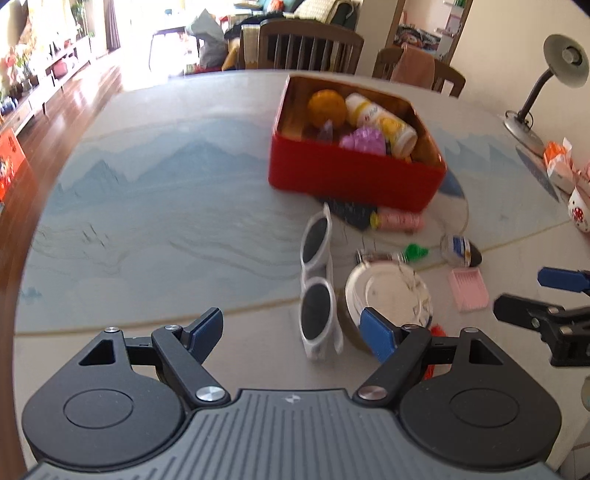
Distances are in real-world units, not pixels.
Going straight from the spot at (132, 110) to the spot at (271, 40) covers 89.6 cm.
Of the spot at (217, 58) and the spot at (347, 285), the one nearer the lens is the spot at (347, 285).
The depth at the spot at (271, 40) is 92.7 cm.
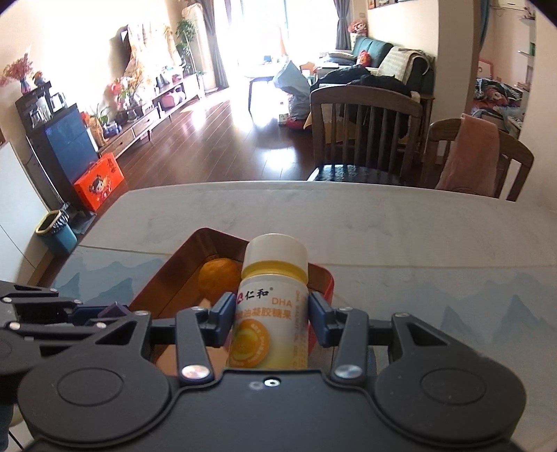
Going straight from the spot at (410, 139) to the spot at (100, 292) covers 107.9 cm.
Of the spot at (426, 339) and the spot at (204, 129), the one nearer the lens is the spot at (426, 339).
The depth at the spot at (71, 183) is 156.1 cm.
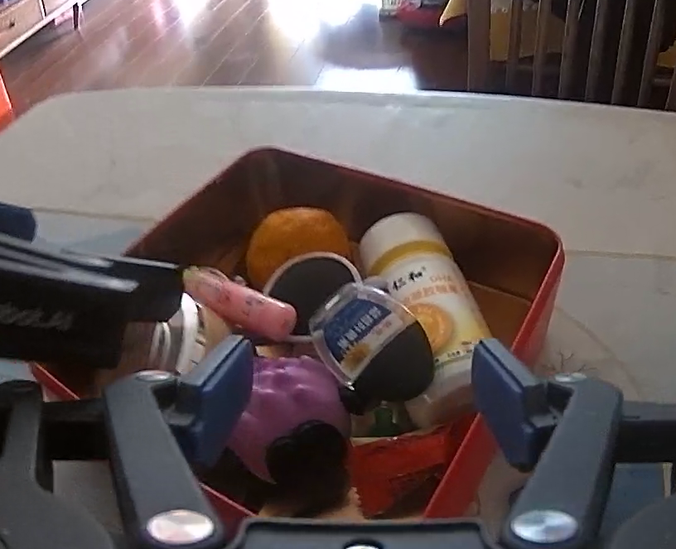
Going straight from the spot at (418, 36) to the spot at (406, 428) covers 240.6 cm.
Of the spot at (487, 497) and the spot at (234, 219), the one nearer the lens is the spot at (487, 497).
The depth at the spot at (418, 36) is 238.5 cm.
